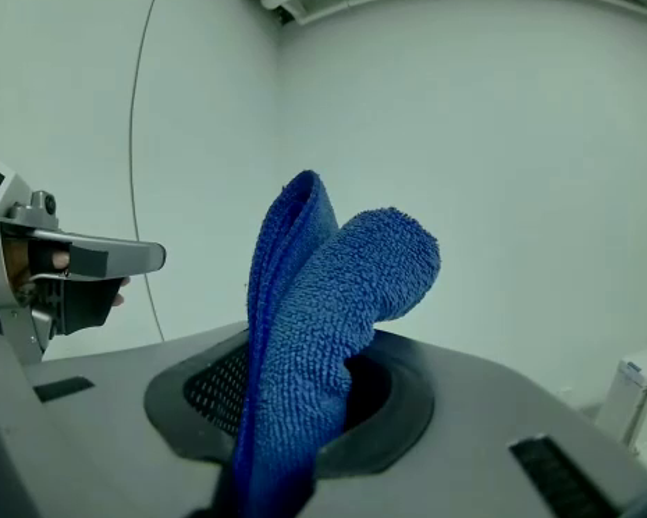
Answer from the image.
- What's the distance to the cloth at x=322, y=298 from the camera position?
- 6.7 cm
- Which object lies further away from the lens, the spot at x=398, y=290 or the spot at x=173, y=107?
- The spot at x=173, y=107
- Of the two, the spot at x=256, y=205 and the spot at x=121, y=132, which one is farther back?
- The spot at x=256, y=205
